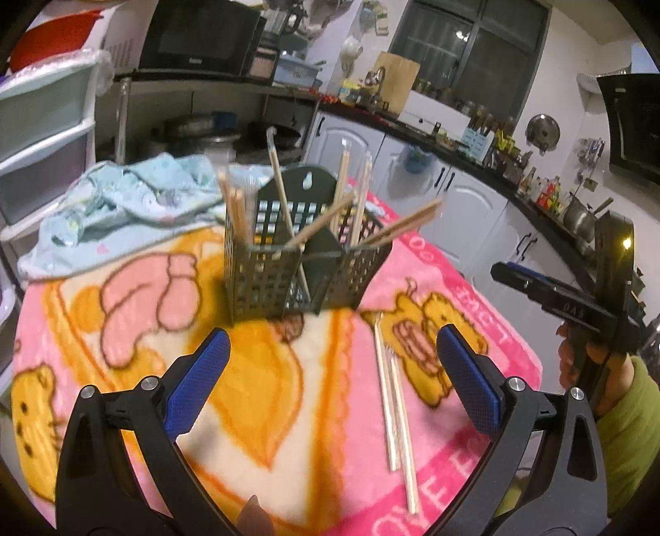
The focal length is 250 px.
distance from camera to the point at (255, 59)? 70.5cm
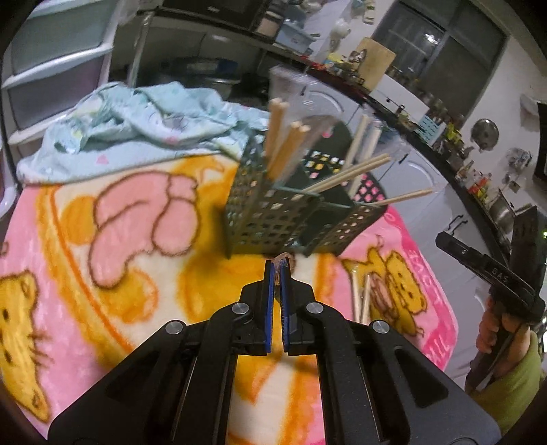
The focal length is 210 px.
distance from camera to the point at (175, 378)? 4.6cm
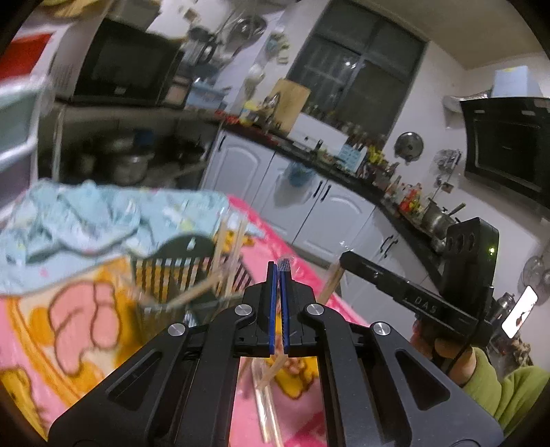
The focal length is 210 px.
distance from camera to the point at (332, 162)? 172.0cm
